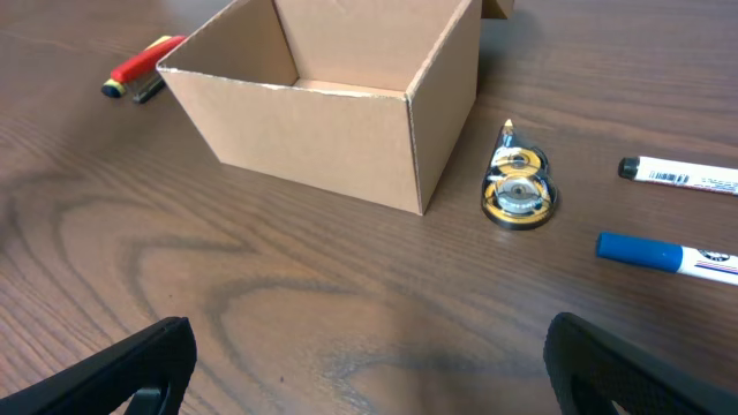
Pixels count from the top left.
Is the blue-capped whiteboard marker at (654, 254) down or up from the black cap at (629, 165) as it appears in the image?
down
Horizontally in the frame, is the hand to the right or left of the black cap at (629, 165)?
left
Tell me: does a rightward step of the gripper take it away from the blue-capped whiteboard marker at (654, 254)?
no
Moving 300mm along the pointing direction, do the gripper's fingertips overshoot the black cap at (629, 165)?
yes
